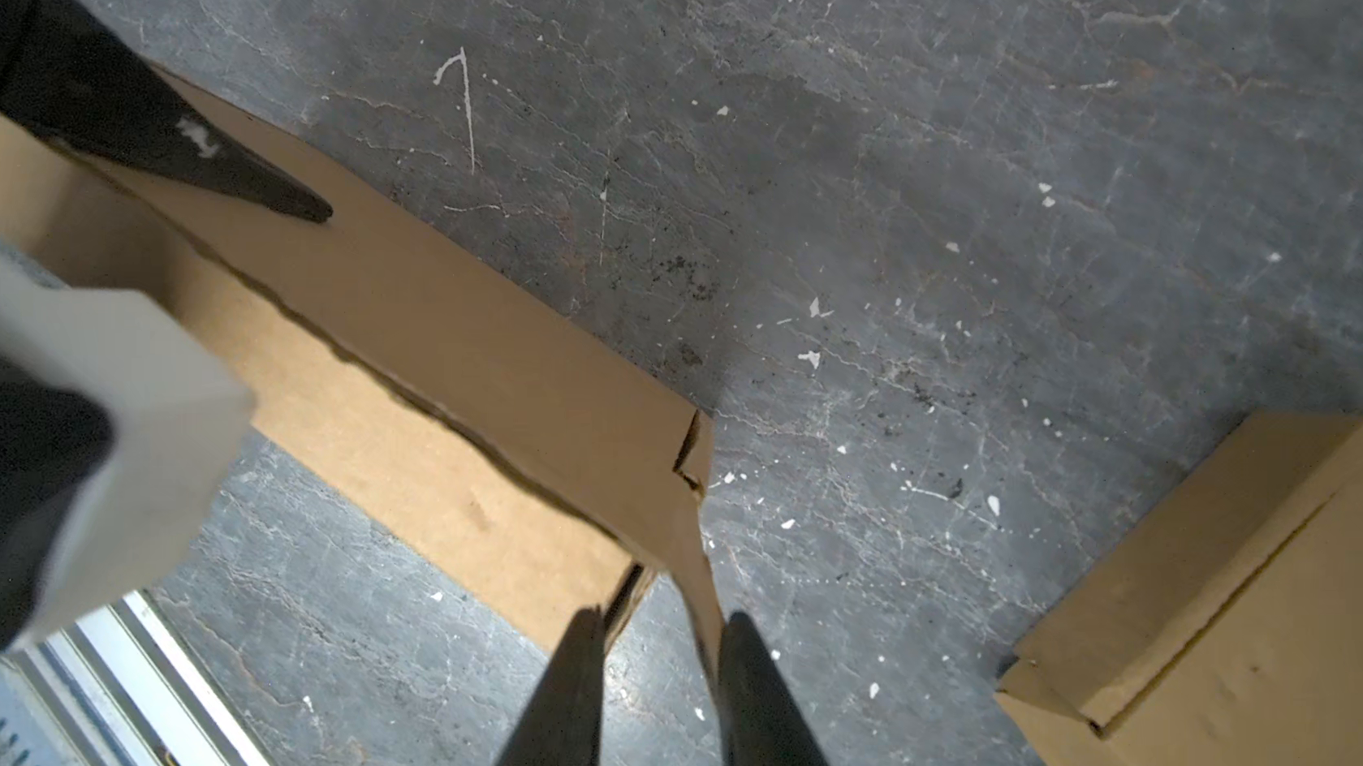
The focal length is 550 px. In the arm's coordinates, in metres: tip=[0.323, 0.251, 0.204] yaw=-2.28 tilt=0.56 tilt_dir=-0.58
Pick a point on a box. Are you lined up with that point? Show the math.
Box: at (1250, 665)
Where the gripper would land: (684, 463)
Gap right in the image ~ 0.219 m
Gap up in the image ~ -0.061 m
Image right, in the arm's axes = (cos(yaw), sin(yaw)) = (cos(-2.28), sin(-2.28)) = (-0.651, -0.759)
Image up, in the arm's axes = (-sin(yaw), cos(yaw)) = (0.759, -0.651)
Move = gap right * image right + gap up * image up = 0.219 * (-0.651, -0.759) + (-0.061) * (0.759, -0.651) = (-0.189, -0.127) m
New position = tip + move = (0.323, 0.251) + (-0.189, -0.127) = (0.134, 0.124) m
Distance to move = sqrt((-0.189)**2 + (-0.127)**2) = 0.228 m
Lined up (within 0.02 m)? 0.228 >= 0.02, so no
